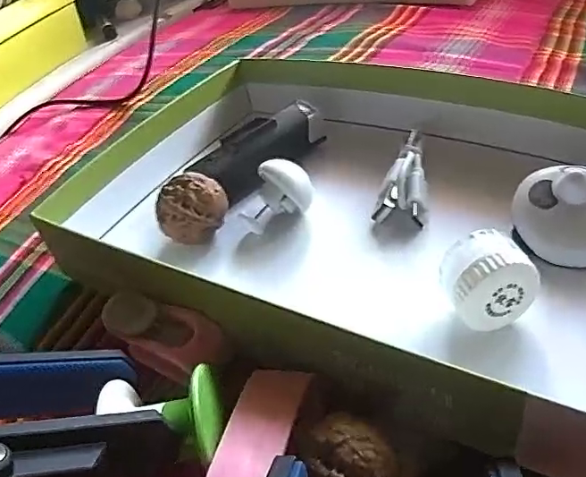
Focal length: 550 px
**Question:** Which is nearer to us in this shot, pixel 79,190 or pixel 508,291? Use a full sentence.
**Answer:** Between pixel 79,190 and pixel 508,291, the one closer to the camera is pixel 508,291.

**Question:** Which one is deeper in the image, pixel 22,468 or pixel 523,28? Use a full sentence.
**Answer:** In this photo, of pixel 523,28 and pixel 22,468, the more distant one is pixel 523,28.

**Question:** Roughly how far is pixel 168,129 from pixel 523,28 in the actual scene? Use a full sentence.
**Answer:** The actual distance between pixel 168,129 and pixel 523,28 is close to 26.9 centimetres.

